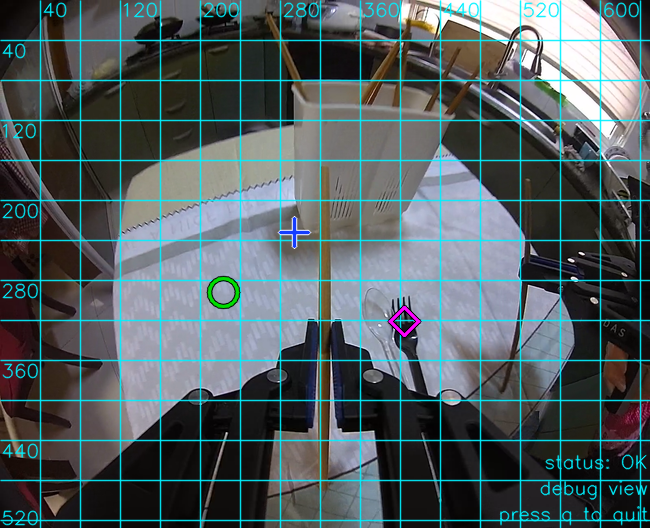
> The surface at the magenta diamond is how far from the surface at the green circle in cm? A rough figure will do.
approx 19 cm
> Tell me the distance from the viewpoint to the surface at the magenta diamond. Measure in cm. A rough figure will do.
24 cm.
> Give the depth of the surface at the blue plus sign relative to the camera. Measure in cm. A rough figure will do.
Depth: 29 cm.
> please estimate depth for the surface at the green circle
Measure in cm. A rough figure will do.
The surface at the green circle sits about 24 cm away.
